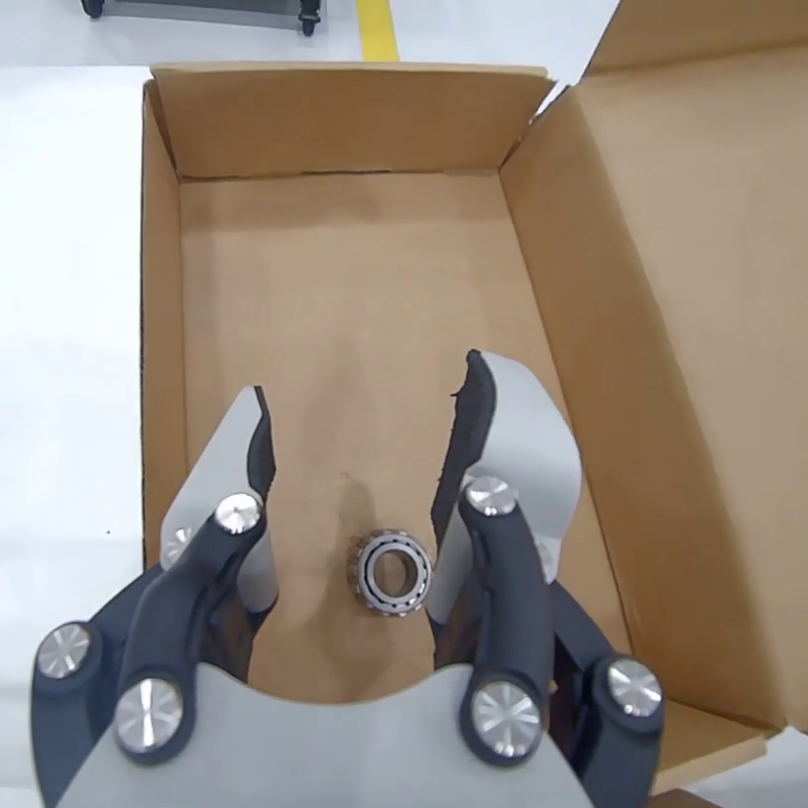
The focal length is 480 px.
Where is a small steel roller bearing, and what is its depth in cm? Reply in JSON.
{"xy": [393, 575], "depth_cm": 21.1}
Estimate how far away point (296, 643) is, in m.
0.20
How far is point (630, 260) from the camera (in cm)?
21.0
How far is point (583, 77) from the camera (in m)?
0.24
